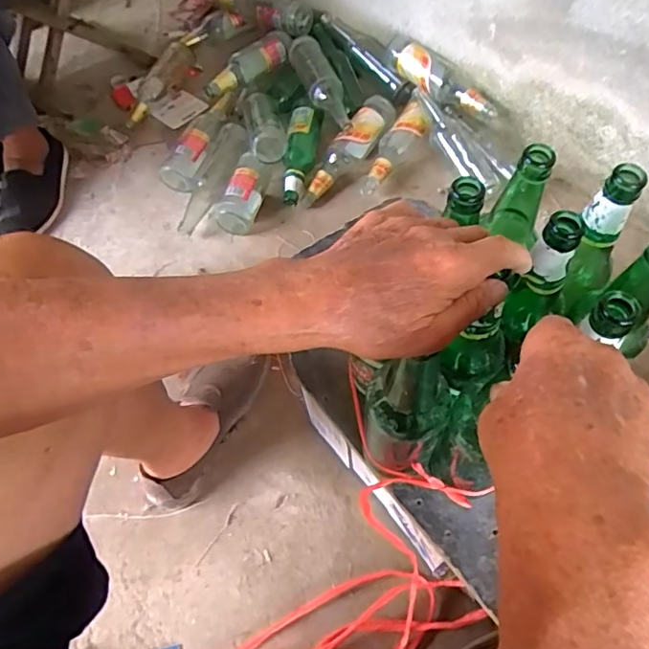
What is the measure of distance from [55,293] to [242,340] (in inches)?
3.77

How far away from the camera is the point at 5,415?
11.01 inches

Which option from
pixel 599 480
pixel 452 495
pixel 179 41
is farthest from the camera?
pixel 179 41

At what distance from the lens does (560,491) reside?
0.19m

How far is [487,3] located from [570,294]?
2.371ft

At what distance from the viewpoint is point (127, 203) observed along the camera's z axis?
1.11 meters

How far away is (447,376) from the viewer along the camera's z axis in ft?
1.42

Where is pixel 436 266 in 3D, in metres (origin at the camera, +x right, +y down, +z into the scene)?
(0.062, -0.032, 0.292)

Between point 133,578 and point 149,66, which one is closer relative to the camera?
point 133,578

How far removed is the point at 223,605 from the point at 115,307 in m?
0.58

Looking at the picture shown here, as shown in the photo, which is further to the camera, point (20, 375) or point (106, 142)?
point (106, 142)

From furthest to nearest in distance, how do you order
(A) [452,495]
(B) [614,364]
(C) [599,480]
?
1. (A) [452,495]
2. (B) [614,364]
3. (C) [599,480]

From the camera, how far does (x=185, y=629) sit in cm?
71.3

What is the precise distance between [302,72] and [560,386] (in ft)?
3.68

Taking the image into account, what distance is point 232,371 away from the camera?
2.740 ft

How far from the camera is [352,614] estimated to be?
0.70 meters

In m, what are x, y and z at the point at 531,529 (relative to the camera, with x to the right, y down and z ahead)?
(0.074, 0.073, 0.190)

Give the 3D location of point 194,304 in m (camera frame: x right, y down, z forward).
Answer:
(-0.065, -0.010, 0.278)

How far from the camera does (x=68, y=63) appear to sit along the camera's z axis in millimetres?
1512

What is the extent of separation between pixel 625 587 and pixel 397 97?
44.76 inches

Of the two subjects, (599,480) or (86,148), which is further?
(86,148)

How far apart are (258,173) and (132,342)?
828mm

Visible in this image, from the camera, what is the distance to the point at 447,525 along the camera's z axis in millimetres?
524
